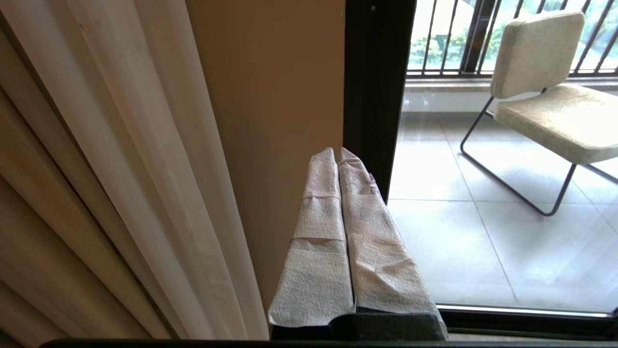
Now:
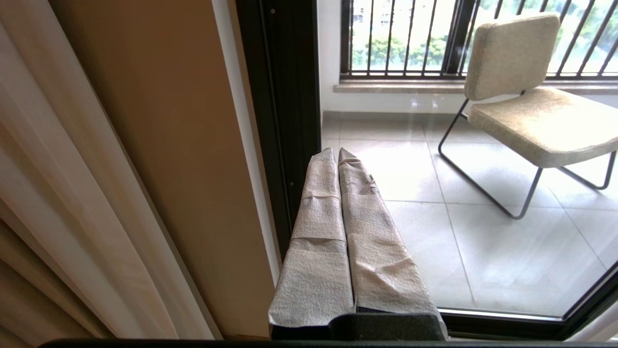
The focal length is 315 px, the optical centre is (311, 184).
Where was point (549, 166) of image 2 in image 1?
[583, 162]
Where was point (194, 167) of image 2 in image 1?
[282, 169]
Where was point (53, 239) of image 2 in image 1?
[151, 247]
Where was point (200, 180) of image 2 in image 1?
[286, 182]
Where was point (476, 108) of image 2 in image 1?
[503, 106]
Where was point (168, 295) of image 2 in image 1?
[244, 303]
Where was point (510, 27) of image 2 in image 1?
[537, 25]
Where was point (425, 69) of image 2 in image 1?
[443, 68]
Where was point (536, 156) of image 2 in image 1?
[572, 152]
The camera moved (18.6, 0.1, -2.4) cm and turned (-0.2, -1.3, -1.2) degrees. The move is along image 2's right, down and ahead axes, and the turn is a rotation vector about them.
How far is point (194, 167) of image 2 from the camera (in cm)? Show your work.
Same point in image 1: (282, 169)
Lens distortion: small
With the camera's turn undone = (282, 169) rotated by (0.2, 1.3, 1.2) degrees = (290, 167)
Parallax in x = 290 - 194 = 96 px
Pixels from centre = 290 - 311 = -21 px
Depth = (focal length * move right - pixels from centre * move ahead) / parallax = (315 * 18.6 - (-21) * (-2.4)) / 96 = (5859 - 50.4) / 96 = 5808.6 / 96 = 60.5 cm
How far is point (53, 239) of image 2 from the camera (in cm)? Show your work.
Same point in image 1: (151, 247)
Lens distortion: small
With the camera's turn undone = (151, 247) rotated by (0.2, 1.3, 1.2) degrees = (159, 242)
Parallax in x = 159 - 53 = 106 px
Pixels from centre = 159 - 311 = -152 px
Depth = (focal length * move right - pixels from centre * move ahead) / parallax = (315 * 18.6 - (-152) * (-2.4)) / 106 = (5859 - 364.8) / 106 = 5494.2 / 106 = 51.8 cm
